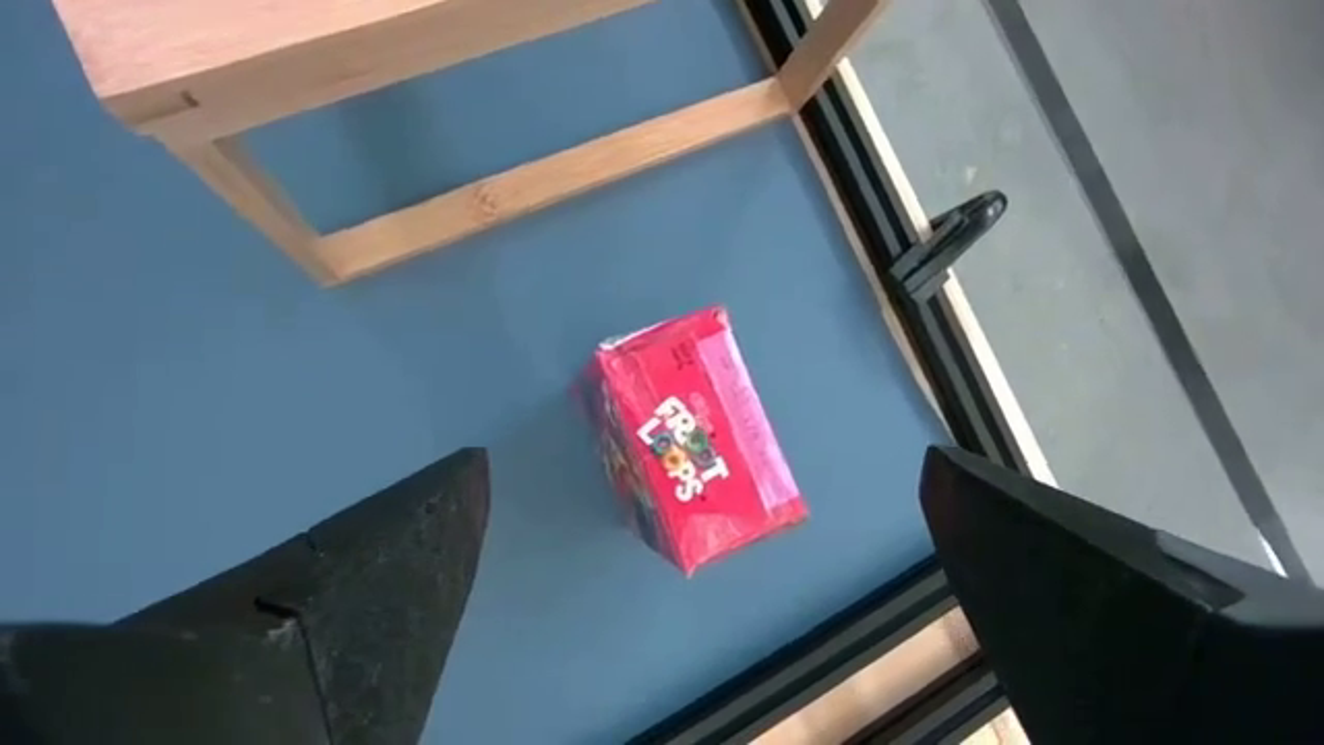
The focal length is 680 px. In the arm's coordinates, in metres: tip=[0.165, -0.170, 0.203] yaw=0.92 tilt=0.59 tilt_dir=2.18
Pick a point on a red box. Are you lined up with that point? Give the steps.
Red box: at (691, 454)
Going straight down, the gripper lands at: (585, 501)
Offset right in the image ≈ 0.019 m
Offset up in the image ≈ 0.012 m
Image right, in the arm's axes = (cos(yaw), sin(yaw)) = (cos(0.92), sin(0.92)) = (0.606, 0.796)
Image up, in the arm's axes = (-sin(yaw), cos(yaw)) = (-0.796, 0.606)
Move = offset right × image right + offset up × image up = 0.019 × (0.606, 0.796) + 0.012 × (-0.796, 0.606) = (0.002, 0.022) m
New position = tip + move = (0.165, -0.170) + (0.002, 0.022) = (0.167, -0.148) m
Distance to move = √(0.002² + 0.022²) = 0.022 m
Lined up (within 0.02 m)? 0.022 ≥ 0.02, so no
